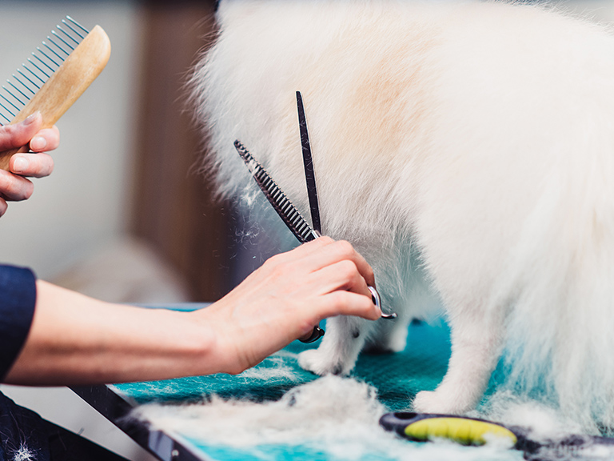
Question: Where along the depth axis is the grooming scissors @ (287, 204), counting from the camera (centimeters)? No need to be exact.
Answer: Its depth is about 46 centimeters.

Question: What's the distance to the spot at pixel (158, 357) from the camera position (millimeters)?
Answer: Close to 337 millimeters.

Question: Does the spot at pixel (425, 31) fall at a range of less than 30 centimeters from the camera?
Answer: no

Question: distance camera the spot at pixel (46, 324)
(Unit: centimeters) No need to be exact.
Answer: About 30 centimeters from the camera.

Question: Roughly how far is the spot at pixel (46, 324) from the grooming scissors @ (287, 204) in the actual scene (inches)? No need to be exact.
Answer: Just about 8 inches.

